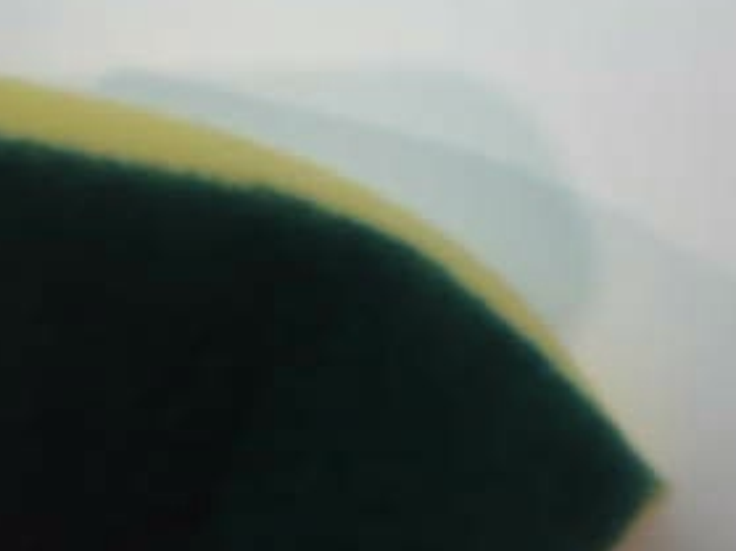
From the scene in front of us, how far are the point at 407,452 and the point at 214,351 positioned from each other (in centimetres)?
1.6

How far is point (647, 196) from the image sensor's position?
0.099 metres

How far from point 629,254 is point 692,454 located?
1.6cm

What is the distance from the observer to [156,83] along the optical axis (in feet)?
0.369

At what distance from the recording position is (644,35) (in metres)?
0.100

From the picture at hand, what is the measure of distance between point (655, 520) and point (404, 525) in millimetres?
23

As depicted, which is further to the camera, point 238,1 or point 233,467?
point 238,1

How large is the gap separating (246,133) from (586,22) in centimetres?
3.2

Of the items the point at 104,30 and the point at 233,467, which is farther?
the point at 104,30

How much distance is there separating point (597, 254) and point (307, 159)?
2.7cm

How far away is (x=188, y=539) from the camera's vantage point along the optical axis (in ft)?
0.291

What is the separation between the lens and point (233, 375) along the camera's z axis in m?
0.087

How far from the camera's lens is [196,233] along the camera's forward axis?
0.087m

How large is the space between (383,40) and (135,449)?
4.2 cm

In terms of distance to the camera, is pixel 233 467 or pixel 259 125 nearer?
pixel 233 467

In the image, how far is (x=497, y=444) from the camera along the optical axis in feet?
0.294

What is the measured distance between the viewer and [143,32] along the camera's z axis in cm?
11.3

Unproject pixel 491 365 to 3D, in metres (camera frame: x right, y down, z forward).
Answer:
(0.009, 0.007, 0.090)

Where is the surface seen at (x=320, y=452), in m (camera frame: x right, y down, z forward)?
(-0.003, 0.012, 0.088)

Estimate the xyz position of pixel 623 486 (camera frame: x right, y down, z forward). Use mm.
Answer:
(19, 16, 94)

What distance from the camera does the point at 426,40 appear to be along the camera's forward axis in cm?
10.5
